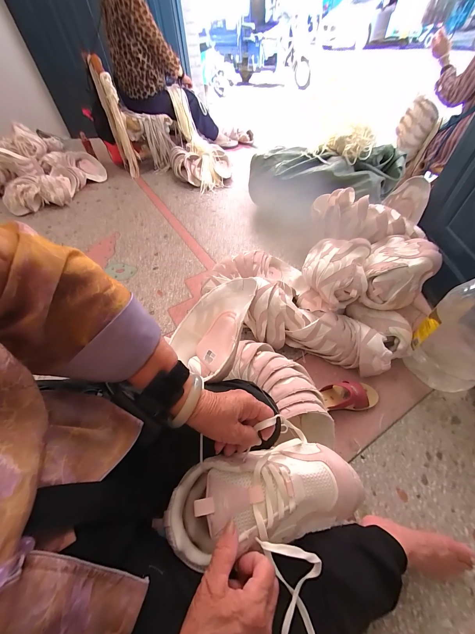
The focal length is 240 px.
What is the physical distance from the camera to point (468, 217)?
2.503 feet

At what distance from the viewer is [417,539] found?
0.484 m

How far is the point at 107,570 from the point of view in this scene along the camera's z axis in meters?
0.222

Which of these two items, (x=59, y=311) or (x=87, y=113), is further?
(x=87, y=113)

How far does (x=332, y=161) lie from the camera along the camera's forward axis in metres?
1.097

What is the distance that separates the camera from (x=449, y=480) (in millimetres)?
595

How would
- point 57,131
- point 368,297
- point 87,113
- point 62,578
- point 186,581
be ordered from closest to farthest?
point 62,578 → point 186,581 → point 368,297 → point 87,113 → point 57,131

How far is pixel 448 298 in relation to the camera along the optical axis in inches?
25.18

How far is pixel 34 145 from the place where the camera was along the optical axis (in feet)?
5.062

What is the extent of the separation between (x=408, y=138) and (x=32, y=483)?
1830 millimetres

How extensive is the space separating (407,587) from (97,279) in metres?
0.815

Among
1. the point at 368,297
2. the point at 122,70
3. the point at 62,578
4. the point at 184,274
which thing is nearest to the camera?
the point at 62,578

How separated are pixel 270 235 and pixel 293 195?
0.226m

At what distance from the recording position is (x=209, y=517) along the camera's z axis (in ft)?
0.932

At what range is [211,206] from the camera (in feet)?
4.967

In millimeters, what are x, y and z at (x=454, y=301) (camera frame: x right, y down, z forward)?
(574, -41, 632)

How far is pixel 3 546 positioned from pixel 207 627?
181 mm

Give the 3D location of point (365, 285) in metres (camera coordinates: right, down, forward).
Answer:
(0.386, -0.094, 0.722)

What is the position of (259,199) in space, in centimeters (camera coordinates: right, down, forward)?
(13.1, -68.5, 139.4)

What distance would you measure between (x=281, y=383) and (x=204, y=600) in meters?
0.407

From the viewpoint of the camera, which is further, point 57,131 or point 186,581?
point 57,131

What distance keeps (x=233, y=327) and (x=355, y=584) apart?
423mm

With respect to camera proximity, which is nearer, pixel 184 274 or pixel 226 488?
pixel 226 488
